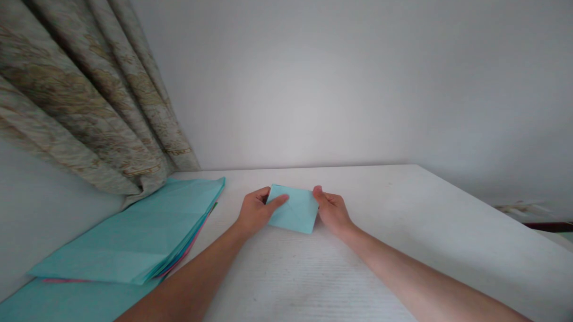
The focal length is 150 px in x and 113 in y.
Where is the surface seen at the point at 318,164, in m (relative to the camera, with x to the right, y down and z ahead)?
(0.118, 0.017, 0.555)

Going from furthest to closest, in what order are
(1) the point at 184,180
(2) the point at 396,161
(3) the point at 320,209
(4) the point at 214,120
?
(4) the point at 214,120 > (2) the point at 396,161 > (1) the point at 184,180 > (3) the point at 320,209

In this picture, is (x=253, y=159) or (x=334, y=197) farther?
(x=253, y=159)

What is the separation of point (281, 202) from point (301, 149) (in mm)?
318

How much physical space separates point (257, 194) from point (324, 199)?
0.433 ft

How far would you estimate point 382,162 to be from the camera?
0.558m

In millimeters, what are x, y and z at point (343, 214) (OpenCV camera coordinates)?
(105, 128, 285)

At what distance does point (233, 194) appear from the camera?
42.5 centimetres

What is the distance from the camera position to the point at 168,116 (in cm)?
37.4

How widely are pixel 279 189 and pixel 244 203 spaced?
2.93 inches

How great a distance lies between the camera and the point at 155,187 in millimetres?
414

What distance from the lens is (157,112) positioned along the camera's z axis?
34.5cm

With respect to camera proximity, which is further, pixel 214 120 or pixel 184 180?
pixel 214 120

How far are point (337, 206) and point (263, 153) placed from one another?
38.5 cm

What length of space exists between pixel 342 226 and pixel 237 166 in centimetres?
41.4

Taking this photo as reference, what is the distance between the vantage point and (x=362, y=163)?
55.6 centimetres

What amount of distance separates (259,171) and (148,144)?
31.8cm

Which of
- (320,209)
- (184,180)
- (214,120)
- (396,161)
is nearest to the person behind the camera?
(320,209)

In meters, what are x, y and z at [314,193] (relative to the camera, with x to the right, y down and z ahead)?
(0.056, 0.085, 0.298)

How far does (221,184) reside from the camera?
17.59 inches

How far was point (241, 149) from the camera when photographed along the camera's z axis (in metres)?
0.618

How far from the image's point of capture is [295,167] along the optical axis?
0.549 meters

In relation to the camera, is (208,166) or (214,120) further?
(214,120)
